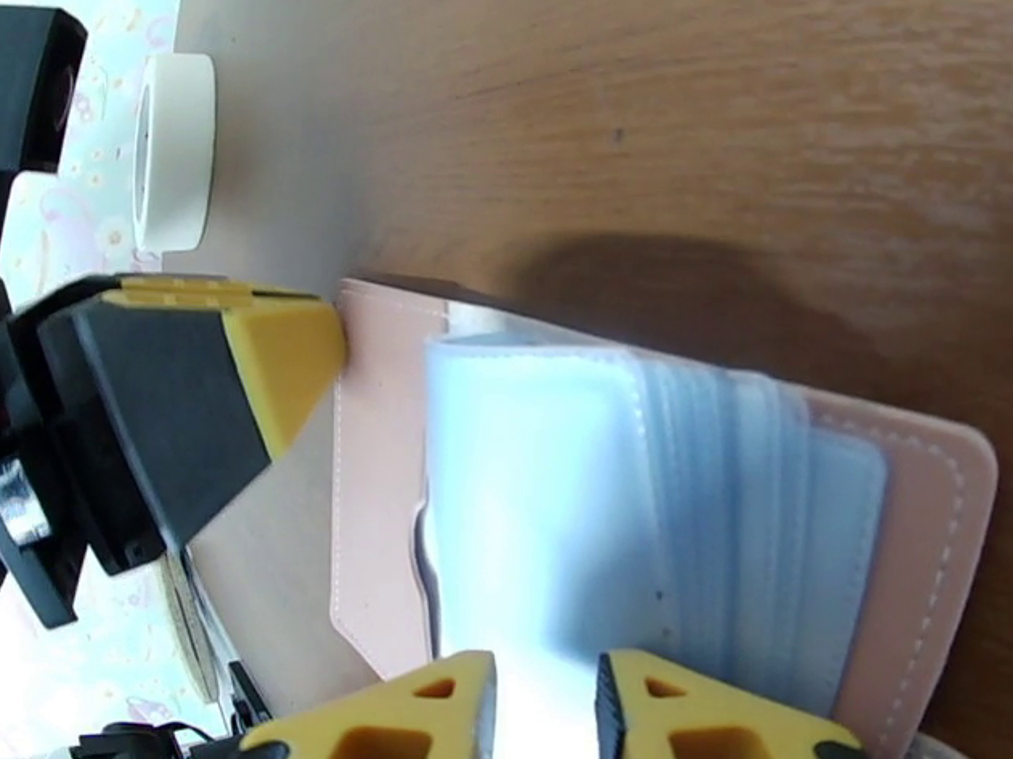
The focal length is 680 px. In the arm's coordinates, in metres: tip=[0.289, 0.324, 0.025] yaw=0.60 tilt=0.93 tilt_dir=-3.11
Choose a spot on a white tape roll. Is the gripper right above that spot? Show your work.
White tape roll: pixel (175, 108)
Spot straight below the gripper: (603, 650)
Error right in the image ~ -0.288 m
Error up in the image ~ 0.152 m
Image right, in the arm's axes = (cos(yaw), sin(yaw)) = (cos(0.60), sin(0.60)) = (0.825, 0.565)
Image up, in the arm's axes = (-sin(yaw), cos(yaw)) = (-0.565, 0.825)
Move = error right * image right + error up * image up = -0.288 * (0.825, 0.565) + 0.152 * (-0.565, 0.825) = (-0.323, -0.037) m
Target = tip + move = (0.289, 0.324) + (-0.323, -0.037) = (-0.034, 0.287) m
Length of the move = sqrt((-0.323)**2 + (-0.037)**2) = 0.325 m
Lined up (within 0.02 m)? 0.325 >= 0.02, so no
